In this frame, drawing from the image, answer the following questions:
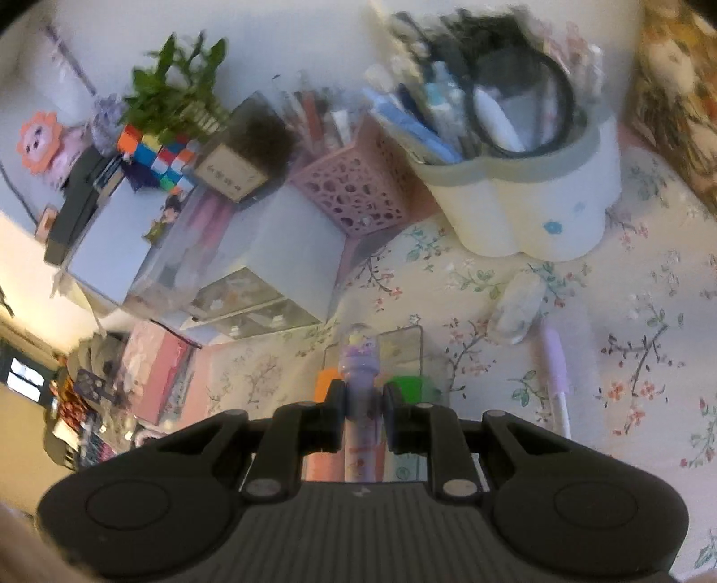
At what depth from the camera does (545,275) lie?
0.20 m

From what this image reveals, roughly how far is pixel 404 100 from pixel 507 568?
0.20 metres

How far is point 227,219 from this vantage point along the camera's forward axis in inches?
11.89

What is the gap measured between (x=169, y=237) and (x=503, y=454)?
0.926 ft

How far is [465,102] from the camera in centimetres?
13.2

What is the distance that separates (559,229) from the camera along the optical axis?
0.17 m

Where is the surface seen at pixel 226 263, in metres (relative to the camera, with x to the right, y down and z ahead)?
(-0.112, -0.040, 0.258)

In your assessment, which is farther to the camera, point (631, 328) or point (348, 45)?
point (348, 45)

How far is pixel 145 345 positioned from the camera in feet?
1.85

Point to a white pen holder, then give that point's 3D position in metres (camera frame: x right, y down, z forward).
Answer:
(524, 202), at (0.088, -0.059, 0.159)

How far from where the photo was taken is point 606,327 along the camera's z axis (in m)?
0.16

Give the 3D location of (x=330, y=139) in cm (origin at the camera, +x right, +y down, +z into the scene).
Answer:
(-2.5, -13.4, 23.4)

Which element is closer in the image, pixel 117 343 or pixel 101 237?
pixel 101 237

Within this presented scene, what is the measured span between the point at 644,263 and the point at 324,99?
0.26 meters

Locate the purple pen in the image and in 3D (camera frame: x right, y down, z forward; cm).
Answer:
(359, 381), at (-0.1, 2.8, 13.4)

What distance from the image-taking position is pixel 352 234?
0.33 m

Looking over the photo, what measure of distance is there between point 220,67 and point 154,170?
0.12m

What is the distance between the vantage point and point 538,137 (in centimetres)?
14.0

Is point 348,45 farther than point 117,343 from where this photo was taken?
No
